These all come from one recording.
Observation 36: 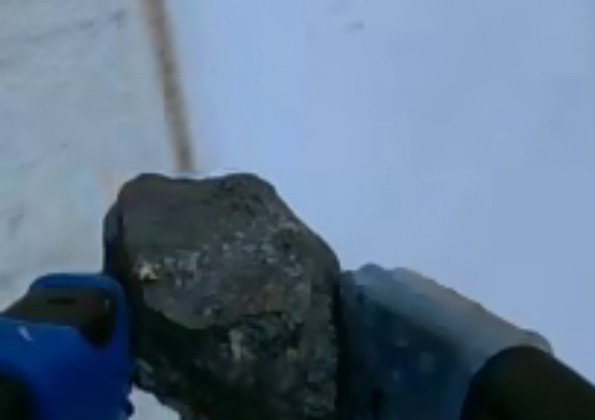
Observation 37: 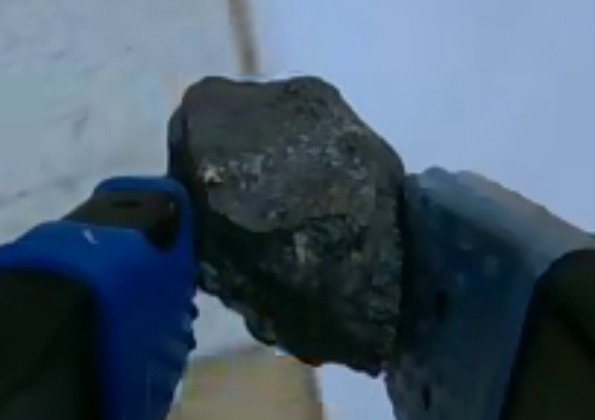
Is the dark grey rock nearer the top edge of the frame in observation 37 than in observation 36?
yes
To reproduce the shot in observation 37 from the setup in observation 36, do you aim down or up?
down
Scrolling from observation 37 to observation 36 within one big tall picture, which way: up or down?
up
